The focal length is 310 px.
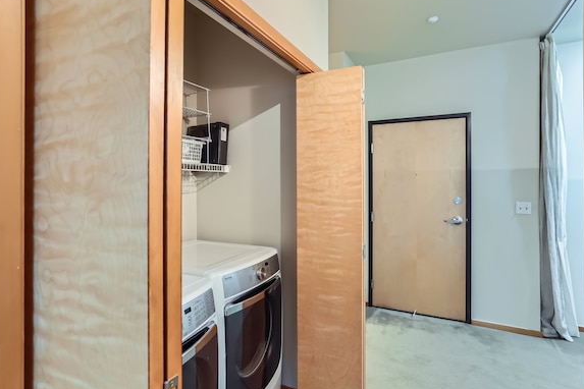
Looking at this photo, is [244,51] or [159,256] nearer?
[159,256]

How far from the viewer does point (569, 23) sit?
245cm

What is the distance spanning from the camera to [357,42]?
278cm

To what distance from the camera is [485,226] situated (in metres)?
2.94

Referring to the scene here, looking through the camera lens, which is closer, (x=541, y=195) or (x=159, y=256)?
(x=159, y=256)

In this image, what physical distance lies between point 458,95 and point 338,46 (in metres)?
1.27

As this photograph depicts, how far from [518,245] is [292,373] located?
2.33 metres

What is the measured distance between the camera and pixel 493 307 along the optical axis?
2.93 m

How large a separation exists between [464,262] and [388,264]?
71 cm

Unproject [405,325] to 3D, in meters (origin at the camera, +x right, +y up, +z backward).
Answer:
(1.07, -1.24, -2.96)

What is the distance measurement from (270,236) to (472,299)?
7.37ft

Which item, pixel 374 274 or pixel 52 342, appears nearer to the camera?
pixel 52 342

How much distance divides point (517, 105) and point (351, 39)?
164 cm

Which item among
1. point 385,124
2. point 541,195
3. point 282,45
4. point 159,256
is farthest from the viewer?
point 385,124

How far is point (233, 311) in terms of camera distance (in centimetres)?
133

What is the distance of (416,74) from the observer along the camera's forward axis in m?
3.14

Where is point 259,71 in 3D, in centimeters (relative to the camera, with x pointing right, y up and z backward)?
(-22, 81, -199)

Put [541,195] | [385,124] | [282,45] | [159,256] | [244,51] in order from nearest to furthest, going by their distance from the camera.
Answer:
[159,256] → [282,45] → [244,51] → [541,195] → [385,124]

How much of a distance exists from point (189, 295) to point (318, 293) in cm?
86

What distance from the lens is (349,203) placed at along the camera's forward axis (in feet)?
5.42

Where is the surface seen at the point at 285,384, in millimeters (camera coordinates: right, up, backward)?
(-41, -1222, -2004)

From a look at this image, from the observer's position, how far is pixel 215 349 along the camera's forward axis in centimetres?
121

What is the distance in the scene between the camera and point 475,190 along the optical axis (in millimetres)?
2970
